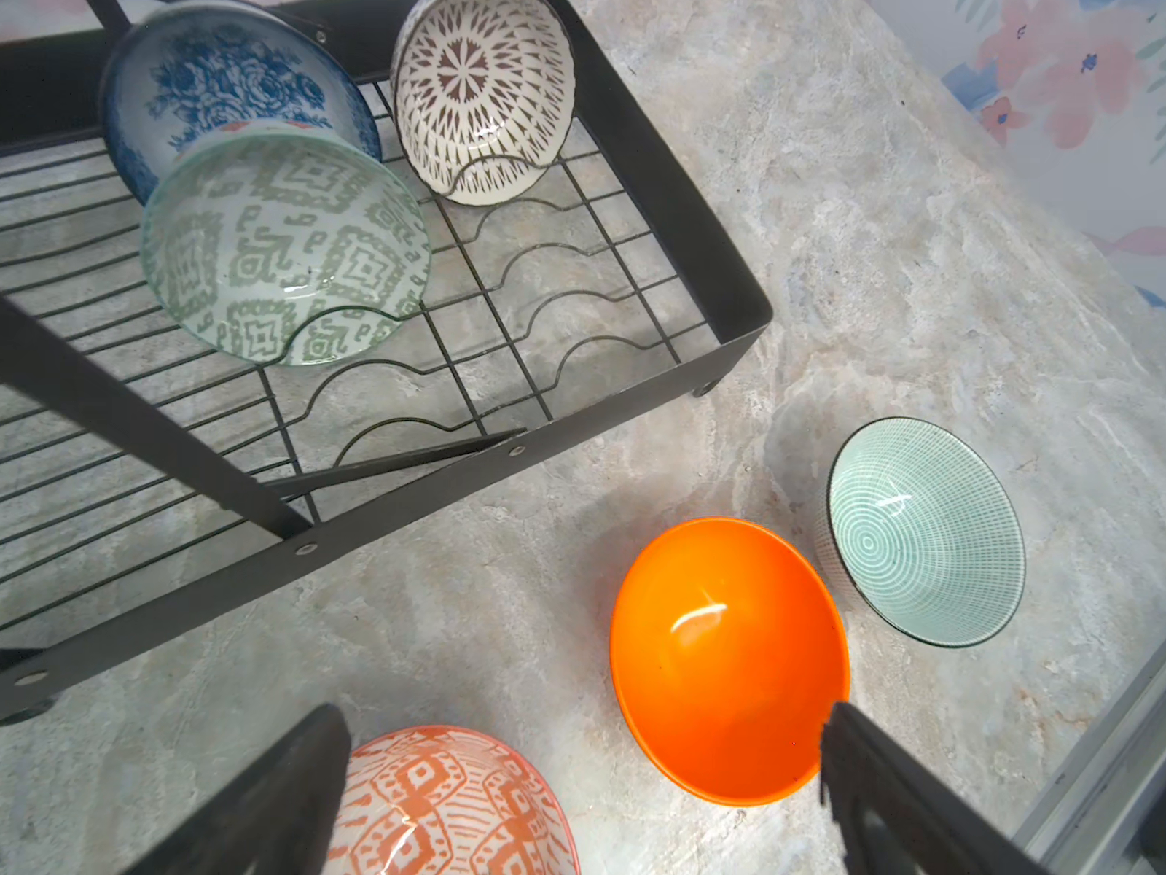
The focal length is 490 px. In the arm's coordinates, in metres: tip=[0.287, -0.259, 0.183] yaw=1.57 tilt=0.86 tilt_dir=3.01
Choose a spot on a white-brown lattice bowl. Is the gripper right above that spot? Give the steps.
White-brown lattice bowl: pixel (482, 56)
Where the gripper would land: (530, 689)
Offset right in the picture ≈ -0.046 m
Offset up in the picture ≈ 0.338 m
Picture right, in the arm's axes = (cos(yaw), sin(yaw)) = (cos(1.57), sin(1.57)) = (0.001, 1.000)
Picture up, in the arm's axes = (-sin(yaw), cos(yaw)) = (-1.000, 0.001)
Move = offset right · picture right + offset up · picture up = -0.046 · (0.001, 1.000) + 0.338 · (-1.000, 0.001) = (-0.338, -0.046) m
New position = tip + move = (0.287, -0.259) + (-0.338, -0.046) = (-0.051, -0.305) m
Length of the move = √((-0.338)² + (-0.046)²) = 0.341 m
Lined up (within 0.02 m)? 0.341 ≥ 0.02, so no
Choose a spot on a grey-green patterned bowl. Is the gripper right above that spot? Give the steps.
Grey-green patterned bowl: pixel (920, 523)
Where the gripper would land: (530, 689)
Offset right in the picture ≈ 0.234 m
Offset up in the picture ≈ 0.084 m
Picture right, in the arm's axes = (cos(yaw), sin(yaw)) = (cos(1.57), sin(1.57)) = (0.001, 1.000)
Picture up, in the arm's axes = (-sin(yaw), cos(yaw)) = (-1.000, 0.001)
Move = offset right · picture right + offset up · picture up = 0.234 · (0.001, 1.000) + 0.084 · (-1.000, 0.001) = (-0.084, 0.234) m
New position = tip + move = (0.287, -0.259) + (-0.084, 0.234) = (0.203, -0.025) m
Length of the move = √((-0.084)² + 0.234²) = 0.249 m
Lined up (within 0.02 m)? 0.249 ≥ 0.02, so no
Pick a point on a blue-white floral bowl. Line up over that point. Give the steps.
Blue-white floral bowl: pixel (210, 65)
Where the gripper would land: (530, 689)
Offset right in the picture ≈ -0.173 m
Offset up in the picture ≈ 0.269 m
Picture right, in the arm's axes = (cos(yaw), sin(yaw)) = (cos(1.57), sin(1.57)) = (0.001, 1.000)
Picture up, in the arm's axes = (-sin(yaw), cos(yaw)) = (-1.000, 0.001)
Move = offset right · picture right + offset up · picture up = -0.173 · (0.001, 1.000) + 0.269 · (-1.000, 0.001) = (-0.269, -0.173) m
New position = tip + move = (0.287, -0.259) + (-0.269, -0.173) = (0.018, -0.432) m
Length of the move = √((-0.269)² + (-0.173)²) = 0.320 m
Lined up before the move (within 0.02 m)? 0.320 ≥ 0.02, so no
